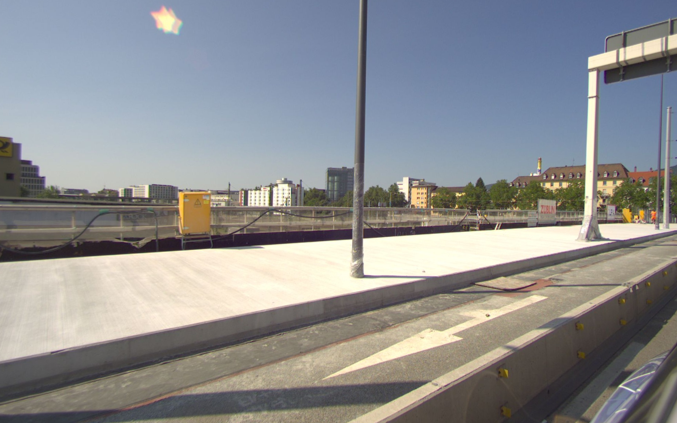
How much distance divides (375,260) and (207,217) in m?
4.70

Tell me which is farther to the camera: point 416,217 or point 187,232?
point 416,217

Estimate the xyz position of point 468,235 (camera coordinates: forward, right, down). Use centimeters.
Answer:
(1493, 531, 96)

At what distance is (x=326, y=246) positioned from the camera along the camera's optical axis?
10.5m

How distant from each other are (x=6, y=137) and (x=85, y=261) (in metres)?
84.6

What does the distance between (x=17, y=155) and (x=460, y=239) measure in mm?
87262

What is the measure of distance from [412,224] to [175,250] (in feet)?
34.1

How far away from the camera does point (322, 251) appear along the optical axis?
964cm

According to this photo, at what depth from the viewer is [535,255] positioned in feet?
33.0

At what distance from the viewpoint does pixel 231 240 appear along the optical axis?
34.9ft

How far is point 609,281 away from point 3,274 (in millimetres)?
11178

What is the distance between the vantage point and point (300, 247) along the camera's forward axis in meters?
10.1

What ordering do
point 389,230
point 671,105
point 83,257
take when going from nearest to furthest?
point 83,257 < point 389,230 < point 671,105

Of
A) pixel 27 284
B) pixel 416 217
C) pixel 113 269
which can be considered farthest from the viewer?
pixel 416 217

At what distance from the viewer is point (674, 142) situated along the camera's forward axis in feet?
97.2

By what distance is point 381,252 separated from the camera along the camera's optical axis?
9673 millimetres

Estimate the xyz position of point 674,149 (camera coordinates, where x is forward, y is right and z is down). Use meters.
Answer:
(29.63, 27.44, -4.88)

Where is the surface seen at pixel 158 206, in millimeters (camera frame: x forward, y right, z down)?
(9369, -4644, -125)

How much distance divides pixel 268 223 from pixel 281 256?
3.05 meters

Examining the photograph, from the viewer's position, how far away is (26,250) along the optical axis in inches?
304

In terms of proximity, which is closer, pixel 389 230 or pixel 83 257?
pixel 83 257

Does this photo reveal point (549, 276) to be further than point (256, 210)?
No

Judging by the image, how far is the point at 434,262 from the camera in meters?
8.41
